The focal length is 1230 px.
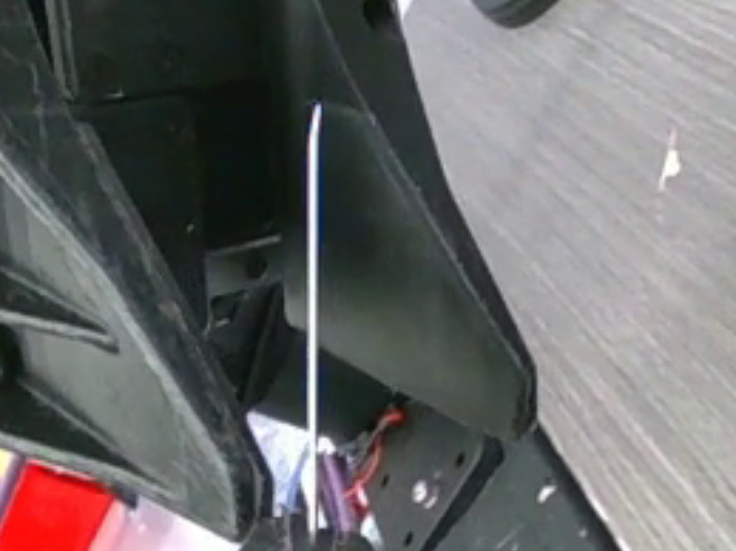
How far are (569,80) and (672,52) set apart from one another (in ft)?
0.222

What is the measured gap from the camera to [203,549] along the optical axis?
69.3 cm

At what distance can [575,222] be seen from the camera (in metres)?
0.475

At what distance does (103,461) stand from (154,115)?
0.069 m

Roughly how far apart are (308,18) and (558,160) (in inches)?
11.47

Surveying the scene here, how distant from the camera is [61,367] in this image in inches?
8.02

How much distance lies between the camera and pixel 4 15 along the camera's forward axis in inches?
7.54

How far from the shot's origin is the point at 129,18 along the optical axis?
0.733ft

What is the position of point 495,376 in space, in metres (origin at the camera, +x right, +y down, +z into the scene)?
(0.020, 0.017, 0.198)

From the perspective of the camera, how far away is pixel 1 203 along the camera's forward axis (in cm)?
21.0

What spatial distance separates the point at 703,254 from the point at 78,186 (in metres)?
0.261

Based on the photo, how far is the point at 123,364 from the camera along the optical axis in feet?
0.608

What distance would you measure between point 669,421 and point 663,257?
0.062 m

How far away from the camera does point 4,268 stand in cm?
21.2

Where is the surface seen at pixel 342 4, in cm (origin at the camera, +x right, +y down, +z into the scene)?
(-0.5, -4.7, 22.2)

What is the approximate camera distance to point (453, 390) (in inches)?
8.22

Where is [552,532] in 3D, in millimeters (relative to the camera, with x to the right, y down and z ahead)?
(62, 87, 411)
